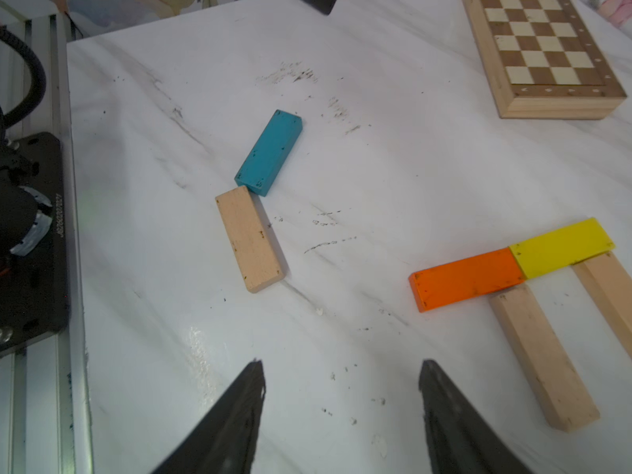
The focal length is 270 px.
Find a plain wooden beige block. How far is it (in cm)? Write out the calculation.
Location: (566, 402)
Endpoints: (523, 369), (563, 349)
Span in pixels = sqrt((563 - 523)^2 + (369 - 349)^2) = 45 px
Physical span ≈ 3.4 cm
Distance = focal length * physical span / span in pixels = 270 * 3.4 / 45 = 20.4 cm
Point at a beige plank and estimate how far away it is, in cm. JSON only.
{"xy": [258, 264], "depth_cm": 22.1}
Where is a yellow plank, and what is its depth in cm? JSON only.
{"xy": [576, 242], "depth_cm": 23.5}
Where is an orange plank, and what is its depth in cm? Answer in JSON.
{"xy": [489, 272], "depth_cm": 22.2}
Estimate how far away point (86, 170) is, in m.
0.268
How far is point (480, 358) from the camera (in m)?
0.209
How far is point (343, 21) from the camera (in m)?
0.379
